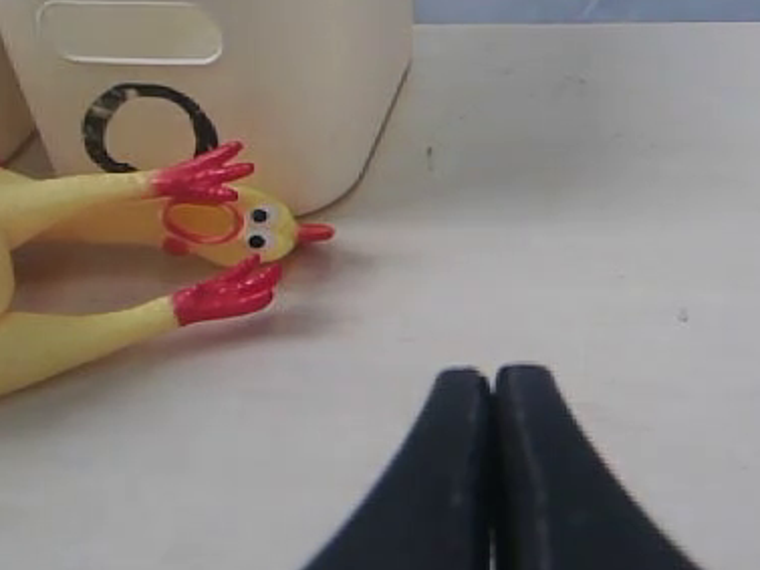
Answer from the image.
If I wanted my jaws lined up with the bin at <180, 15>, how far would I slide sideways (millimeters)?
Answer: Estimate: 139 mm left.
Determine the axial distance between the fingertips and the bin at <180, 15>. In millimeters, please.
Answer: That'd be 354 mm.
